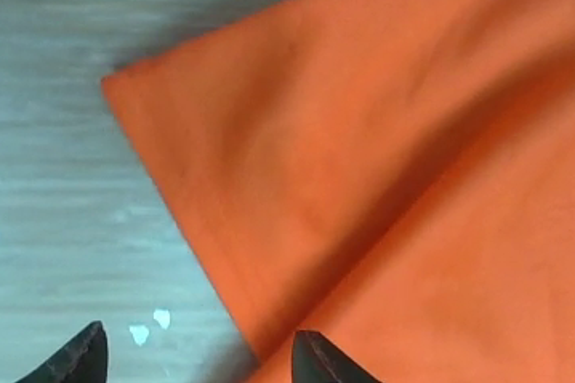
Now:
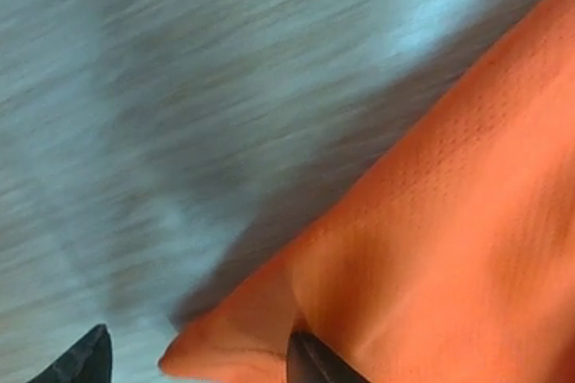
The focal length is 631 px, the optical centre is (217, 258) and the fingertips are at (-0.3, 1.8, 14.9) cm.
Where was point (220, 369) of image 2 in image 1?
[141, 128]
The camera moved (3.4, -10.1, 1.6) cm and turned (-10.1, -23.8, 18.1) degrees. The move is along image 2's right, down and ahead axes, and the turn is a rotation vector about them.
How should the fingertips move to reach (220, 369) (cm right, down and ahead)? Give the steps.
Match in image 1: (141, 128)
Lens distortion: small
With the camera's turn undone = (141, 128) rotated by (10.1, 23.8, -18.1) degrees = (349, -8)
Shift in y = -8 - 369 = -377 px
Pixels from centre = -8 - 258 = -266 px
Depth = (focal length * move down - pixels from centre * move ahead) / shift = (631 * (-10.1) - (-266) * 1.6) / (-377) = (-6373.1 - (-425.6)) / (-377) = -5947.5 / (-377) = 15.8 cm
Right of the camera = (x - centre x) * depth / focal length = (220 - 217) * 15.8 / 631 = 0.1 cm
Down from the camera = (y - centre y) * depth / focal length = (369 - 258) * 15.8 / 631 = 2.8 cm
From the fingertips = (right, down, depth) - fingertips = (0.1, 2.8, 15.8) - (-0.3, 1.8, 14.9) = (0.4, 1.0, 0.9) cm
Between the fingers? maybe
